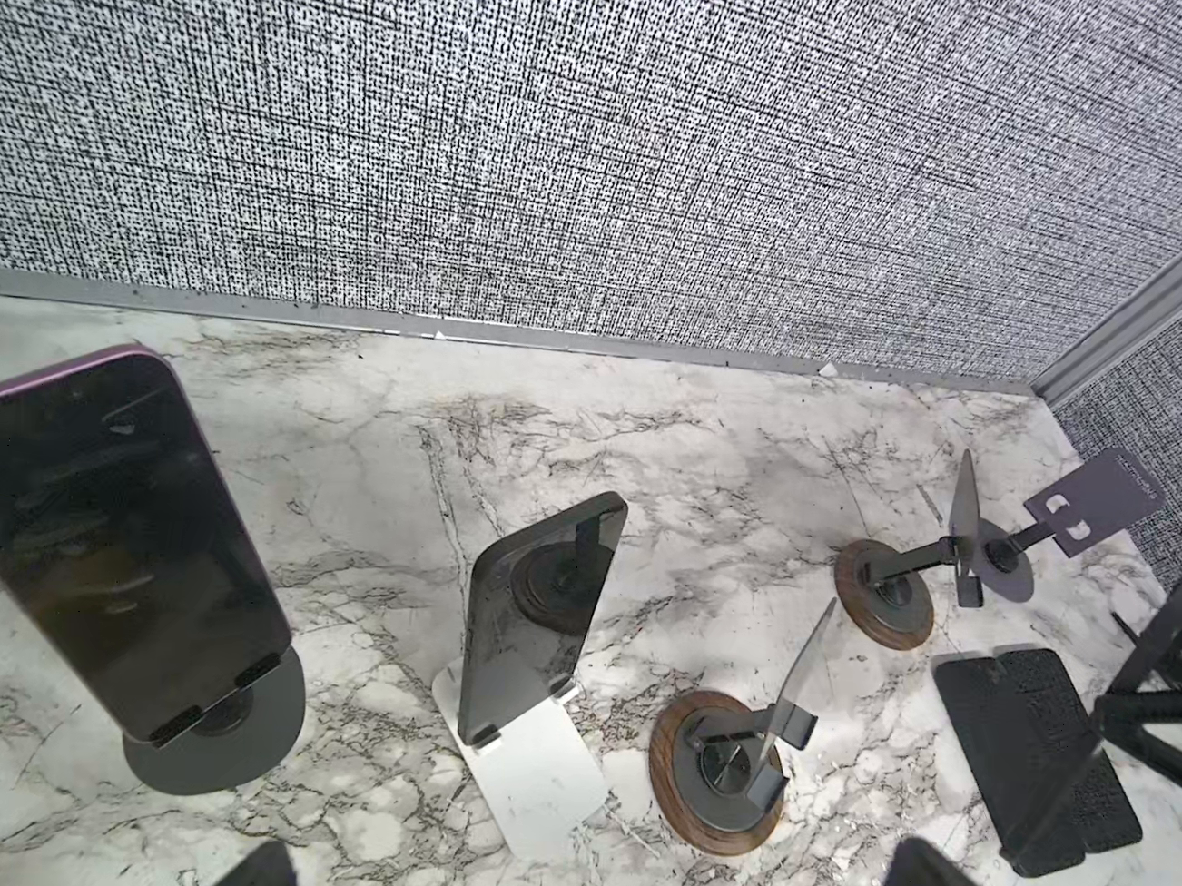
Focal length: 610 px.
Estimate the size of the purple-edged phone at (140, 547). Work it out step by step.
True size ~ 14.7 cm
Endpoints: (11, 381), (247, 684)
Size in pixels = sqrt((247 - 11)**2 + (684 - 381)**2) = 384 px
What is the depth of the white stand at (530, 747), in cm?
34.2
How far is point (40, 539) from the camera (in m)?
0.20
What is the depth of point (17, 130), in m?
0.37
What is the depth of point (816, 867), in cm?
38.6
